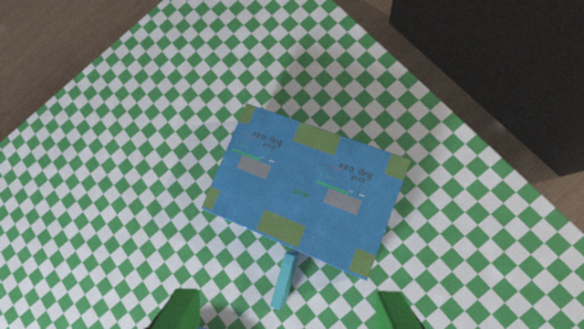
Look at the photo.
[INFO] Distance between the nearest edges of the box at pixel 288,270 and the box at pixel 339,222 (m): 0.008
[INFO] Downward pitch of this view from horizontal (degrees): 75
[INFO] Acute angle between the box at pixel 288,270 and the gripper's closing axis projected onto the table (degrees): 75
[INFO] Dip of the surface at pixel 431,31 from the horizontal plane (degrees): 90
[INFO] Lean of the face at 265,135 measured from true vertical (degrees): 90
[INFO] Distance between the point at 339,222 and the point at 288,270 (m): 0.072
